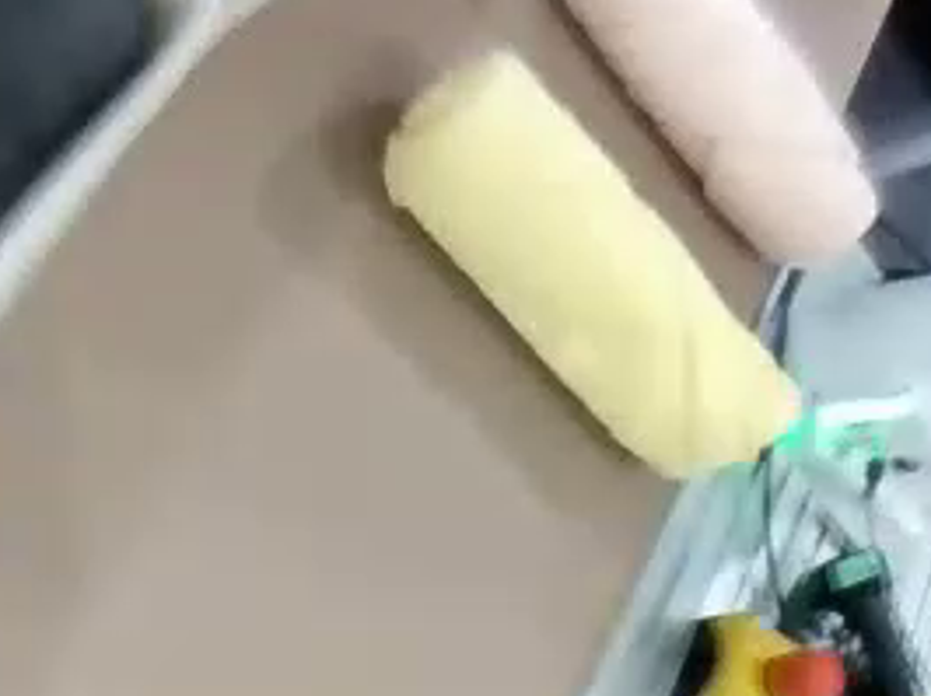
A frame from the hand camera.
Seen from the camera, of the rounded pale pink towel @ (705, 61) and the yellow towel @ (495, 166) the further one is the rounded pale pink towel.
